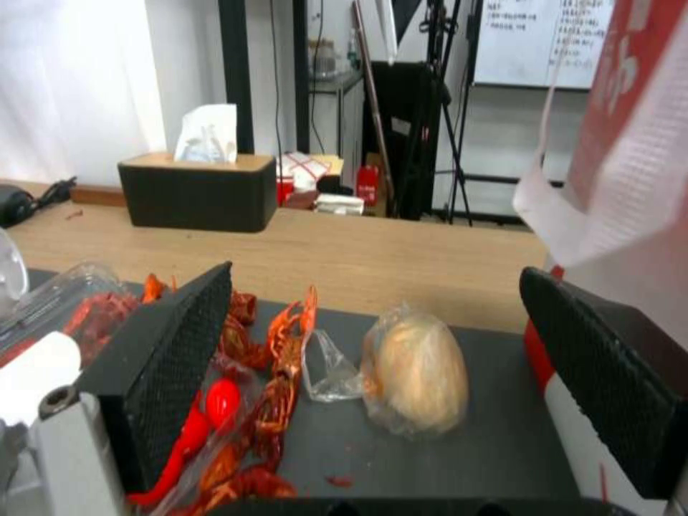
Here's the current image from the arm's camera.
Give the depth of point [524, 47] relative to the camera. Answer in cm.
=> Its depth is about 198.8cm.
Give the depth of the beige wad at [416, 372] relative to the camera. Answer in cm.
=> Its depth is about 26.8cm.
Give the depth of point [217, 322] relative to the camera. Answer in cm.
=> Its depth is about 10.8cm.
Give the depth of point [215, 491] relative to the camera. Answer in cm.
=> Its depth is about 21.6cm.
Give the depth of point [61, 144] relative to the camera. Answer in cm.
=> Its depth is about 68.1cm.
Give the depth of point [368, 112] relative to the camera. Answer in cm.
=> Its depth is about 249.0cm.
